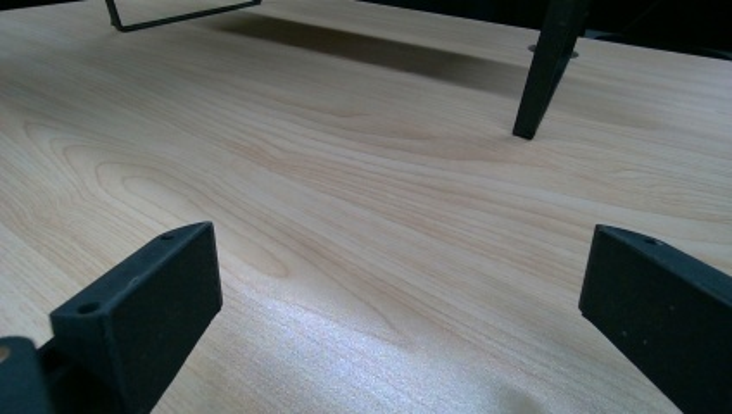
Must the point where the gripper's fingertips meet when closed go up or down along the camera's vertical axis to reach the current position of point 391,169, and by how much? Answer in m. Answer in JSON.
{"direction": "up", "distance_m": 0.032}

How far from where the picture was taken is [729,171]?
0.908 feet

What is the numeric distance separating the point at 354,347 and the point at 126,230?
5.52 inches

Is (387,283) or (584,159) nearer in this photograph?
(387,283)

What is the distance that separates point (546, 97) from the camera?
0.936 ft

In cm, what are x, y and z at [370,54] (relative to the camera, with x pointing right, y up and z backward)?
(0.6, 18.9, -46.4)

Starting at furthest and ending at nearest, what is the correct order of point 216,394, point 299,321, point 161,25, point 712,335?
point 161,25 > point 299,321 > point 216,394 > point 712,335

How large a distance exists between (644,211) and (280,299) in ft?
0.745

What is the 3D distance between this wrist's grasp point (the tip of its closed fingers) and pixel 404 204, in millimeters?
118

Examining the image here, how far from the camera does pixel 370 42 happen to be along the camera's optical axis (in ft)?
1.657

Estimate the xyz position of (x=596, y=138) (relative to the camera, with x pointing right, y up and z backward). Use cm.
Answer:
(19.1, 5.6, -30.9)

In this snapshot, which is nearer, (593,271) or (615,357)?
(593,271)

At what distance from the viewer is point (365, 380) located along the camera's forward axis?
14.2 centimetres

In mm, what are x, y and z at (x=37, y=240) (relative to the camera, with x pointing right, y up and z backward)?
(-169, -18, -192)

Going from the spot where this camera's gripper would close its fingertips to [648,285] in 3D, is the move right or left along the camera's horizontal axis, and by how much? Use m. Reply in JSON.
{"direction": "right", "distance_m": 0.050}

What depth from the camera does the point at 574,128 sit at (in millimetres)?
323

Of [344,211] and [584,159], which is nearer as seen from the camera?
[344,211]

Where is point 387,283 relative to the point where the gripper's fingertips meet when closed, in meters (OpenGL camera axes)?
(0.002, -0.030, -0.068)

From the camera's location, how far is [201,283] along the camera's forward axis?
8.6 cm

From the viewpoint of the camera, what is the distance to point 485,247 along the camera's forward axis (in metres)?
0.202

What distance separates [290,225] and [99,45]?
418mm

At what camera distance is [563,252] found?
20.2cm

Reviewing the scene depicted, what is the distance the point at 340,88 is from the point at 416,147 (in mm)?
128

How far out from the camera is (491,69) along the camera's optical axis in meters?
0.436

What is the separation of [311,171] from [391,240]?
0.268 feet

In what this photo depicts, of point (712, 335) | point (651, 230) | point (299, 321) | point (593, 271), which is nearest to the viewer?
point (712, 335)

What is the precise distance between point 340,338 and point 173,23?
0.571 meters
